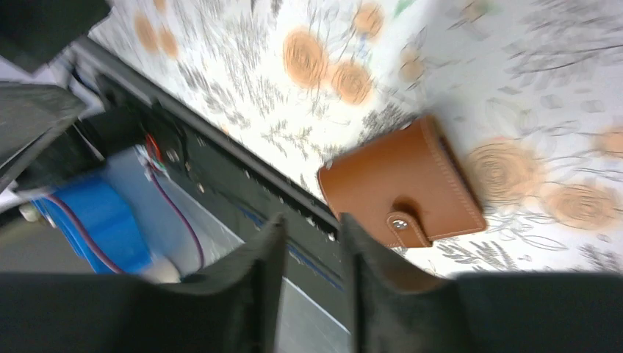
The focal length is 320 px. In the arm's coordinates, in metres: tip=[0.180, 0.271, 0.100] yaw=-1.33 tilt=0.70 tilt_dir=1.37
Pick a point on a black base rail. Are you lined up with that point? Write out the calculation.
Black base rail: pixel (220, 169)
Going straight down, the gripper lands at: (390, 152)
Gap right in the image ≈ -0.210 m
Gap up in the image ≈ -0.098 m
Image right, in the arm's axes = (cos(yaw), sin(yaw)) = (cos(-1.33), sin(-1.33)) = (0.238, -0.971)
Image up, in the arm's axes = (-sin(yaw), cos(yaw)) = (0.971, 0.238)
Move = gap right * image right + gap up * image up = -0.210 * (0.238, -0.971) + (-0.098) * (0.971, 0.238) = (-0.145, 0.181) m
Goal = tip + move = (0.180, 0.271) + (-0.145, 0.181) = (0.035, 0.452) m
Length of the move = sqrt((-0.145)^2 + 0.181^2) = 0.232 m
Lined up (within 0.02 m)? 0.232 >= 0.02, so no
